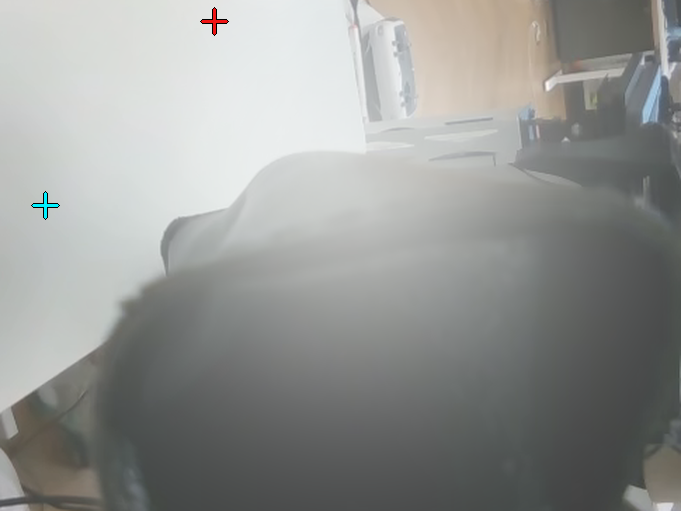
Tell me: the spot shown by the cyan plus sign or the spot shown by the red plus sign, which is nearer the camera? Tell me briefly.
The spot shown by the cyan plus sign sits closer.
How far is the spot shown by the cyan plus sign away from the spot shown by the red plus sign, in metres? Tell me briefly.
I'd say 0.204 meters.
